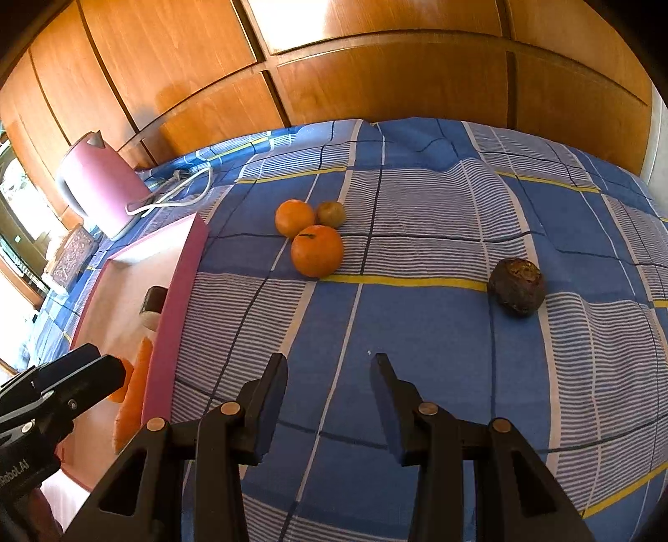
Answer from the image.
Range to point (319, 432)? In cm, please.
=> 12.6 centimetres
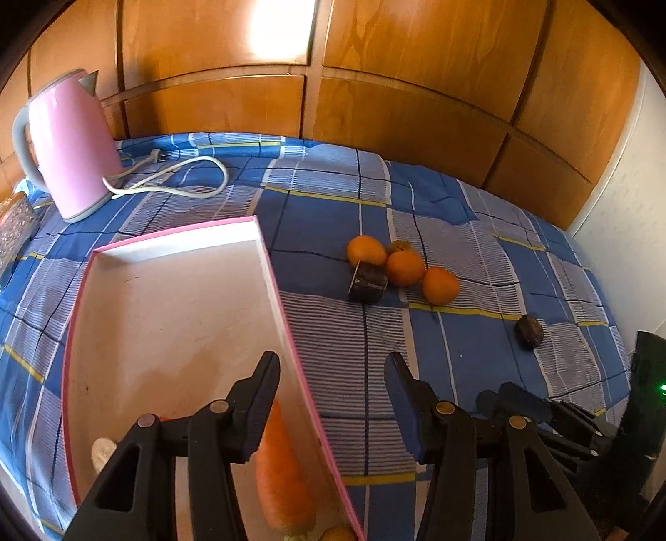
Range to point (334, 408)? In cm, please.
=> 16.8 centimetres
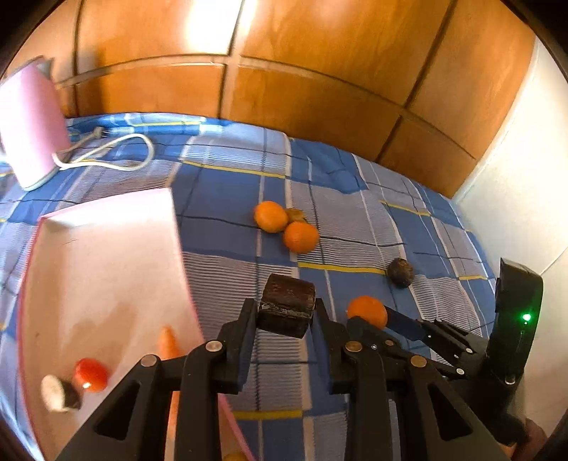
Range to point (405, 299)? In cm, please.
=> 25.0 centimetres
